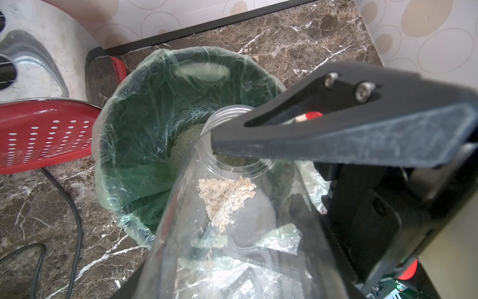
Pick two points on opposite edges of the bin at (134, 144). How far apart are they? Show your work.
Actual size: about 18.7 cm
Edges: (101, 205), (232, 51)
Size in the image = sqrt((232 - 101)^2 + (205 - 51)^2) = 202 px
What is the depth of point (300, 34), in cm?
49.6
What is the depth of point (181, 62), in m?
0.176
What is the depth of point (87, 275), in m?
0.339
